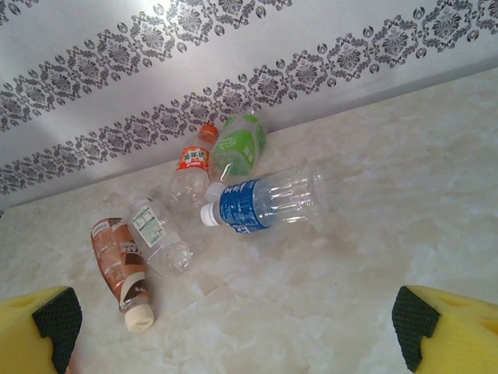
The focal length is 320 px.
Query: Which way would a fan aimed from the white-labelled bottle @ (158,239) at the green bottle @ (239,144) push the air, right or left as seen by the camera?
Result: right
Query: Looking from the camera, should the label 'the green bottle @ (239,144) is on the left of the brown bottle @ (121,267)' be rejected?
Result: yes
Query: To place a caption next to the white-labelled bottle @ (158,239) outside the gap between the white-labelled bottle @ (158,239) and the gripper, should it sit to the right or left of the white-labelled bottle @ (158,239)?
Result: left
